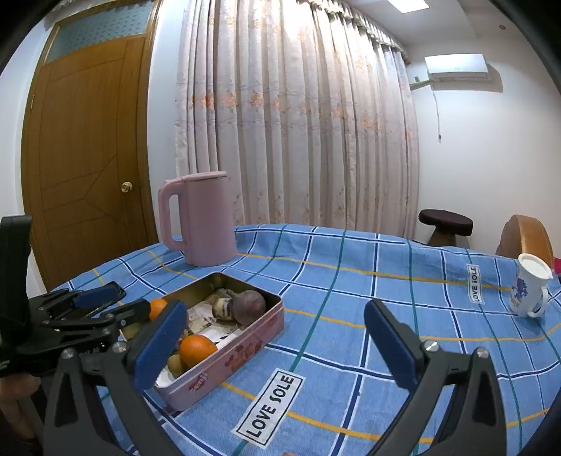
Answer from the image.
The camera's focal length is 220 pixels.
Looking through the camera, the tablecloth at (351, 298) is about 13.3 in away.
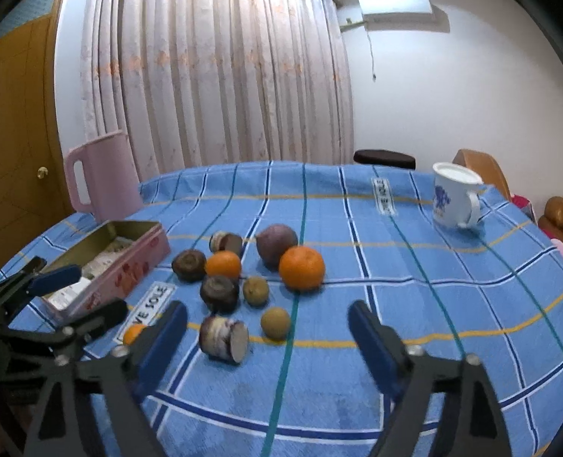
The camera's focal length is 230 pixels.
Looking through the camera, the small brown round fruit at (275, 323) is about 6.9 in away.
